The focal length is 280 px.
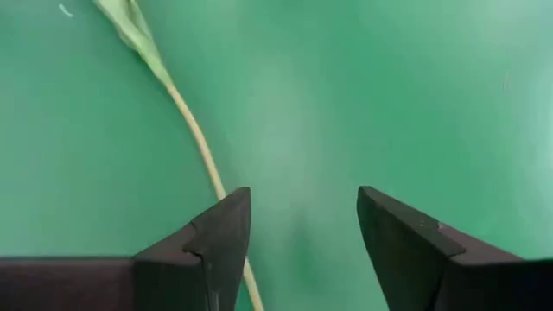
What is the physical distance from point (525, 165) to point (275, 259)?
0.167m

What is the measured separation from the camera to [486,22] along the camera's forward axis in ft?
0.671

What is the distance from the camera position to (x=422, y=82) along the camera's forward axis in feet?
0.595

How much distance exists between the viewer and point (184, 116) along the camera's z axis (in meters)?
0.150

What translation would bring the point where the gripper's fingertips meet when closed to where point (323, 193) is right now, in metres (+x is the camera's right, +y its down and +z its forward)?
(0.015, 0.004, 0.042)

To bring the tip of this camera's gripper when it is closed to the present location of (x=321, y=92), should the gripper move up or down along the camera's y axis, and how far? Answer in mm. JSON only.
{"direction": "up", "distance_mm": 54}

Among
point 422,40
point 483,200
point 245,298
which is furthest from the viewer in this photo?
point 422,40

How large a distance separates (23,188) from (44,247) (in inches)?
1.19

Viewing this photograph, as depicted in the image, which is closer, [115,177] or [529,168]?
[115,177]

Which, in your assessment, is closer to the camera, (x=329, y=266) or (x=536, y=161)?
(x=329, y=266)

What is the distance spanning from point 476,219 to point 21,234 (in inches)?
9.16

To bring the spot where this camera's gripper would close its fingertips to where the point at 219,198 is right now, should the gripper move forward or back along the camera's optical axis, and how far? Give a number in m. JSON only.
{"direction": "forward", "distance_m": 0.032}

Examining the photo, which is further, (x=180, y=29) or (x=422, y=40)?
(x=422, y=40)

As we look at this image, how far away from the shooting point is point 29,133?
0.140 meters

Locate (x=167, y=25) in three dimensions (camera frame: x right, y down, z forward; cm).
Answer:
(-6.4, -7.5, 16.6)

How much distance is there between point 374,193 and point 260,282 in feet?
0.241

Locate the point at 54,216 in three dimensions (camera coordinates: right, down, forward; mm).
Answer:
(-104, 30, 130)

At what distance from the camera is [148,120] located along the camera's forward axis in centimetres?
14.9

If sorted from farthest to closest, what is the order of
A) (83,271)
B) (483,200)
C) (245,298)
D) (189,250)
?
(483,200) → (245,298) → (189,250) → (83,271)

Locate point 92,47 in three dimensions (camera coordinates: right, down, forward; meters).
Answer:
(-0.103, -0.058, 0.157)

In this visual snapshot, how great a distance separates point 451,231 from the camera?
0.070 metres

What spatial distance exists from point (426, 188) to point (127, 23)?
190 millimetres

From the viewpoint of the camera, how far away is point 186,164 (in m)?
0.146

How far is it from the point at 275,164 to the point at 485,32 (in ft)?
0.606

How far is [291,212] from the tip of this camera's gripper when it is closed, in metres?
0.039

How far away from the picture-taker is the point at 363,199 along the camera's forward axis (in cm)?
10.1

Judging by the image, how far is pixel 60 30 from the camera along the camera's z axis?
157 mm
